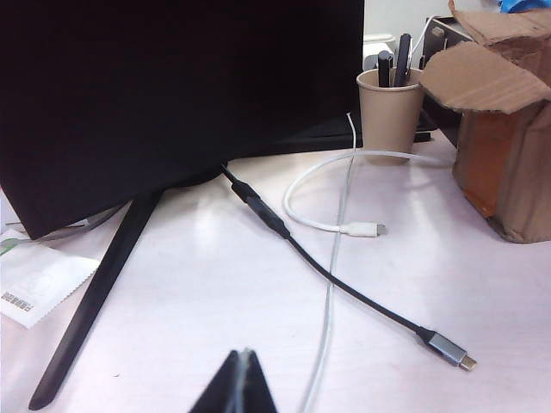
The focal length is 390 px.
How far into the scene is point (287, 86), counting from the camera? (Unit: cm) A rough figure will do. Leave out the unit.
39
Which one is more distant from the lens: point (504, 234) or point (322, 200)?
point (322, 200)
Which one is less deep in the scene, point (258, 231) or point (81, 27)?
point (81, 27)
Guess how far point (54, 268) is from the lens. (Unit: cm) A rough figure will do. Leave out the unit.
34
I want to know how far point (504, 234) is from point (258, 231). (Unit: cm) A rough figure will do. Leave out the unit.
21
